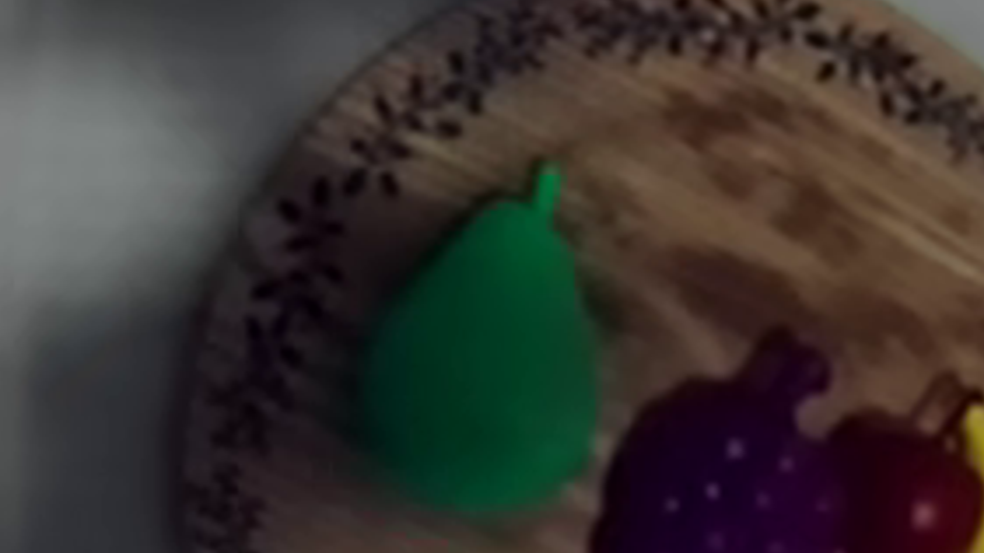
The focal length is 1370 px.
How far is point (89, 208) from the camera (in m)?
0.34
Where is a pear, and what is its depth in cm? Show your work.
Pixel: (484, 376)
Endpoints: (476, 211), (476, 519)
Span in pixels = 519 - 211 = 308 px
True span ≈ 7.9 cm
Depth = focal length * true span / span in pixels = 1370 * 7.9 / 308 = 35.1 cm
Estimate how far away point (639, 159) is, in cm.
39.2
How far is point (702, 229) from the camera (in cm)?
40.0
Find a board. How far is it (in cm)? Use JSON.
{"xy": [789, 148], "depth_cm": 40.5}
